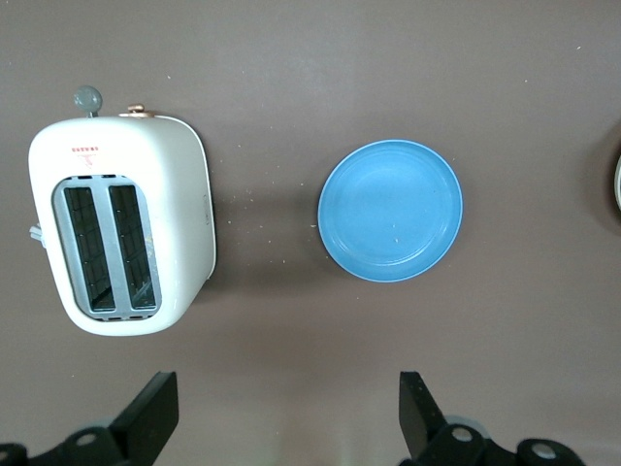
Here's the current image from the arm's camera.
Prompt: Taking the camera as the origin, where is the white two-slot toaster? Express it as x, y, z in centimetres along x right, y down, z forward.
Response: (-19.2, -1.2, 37.2)

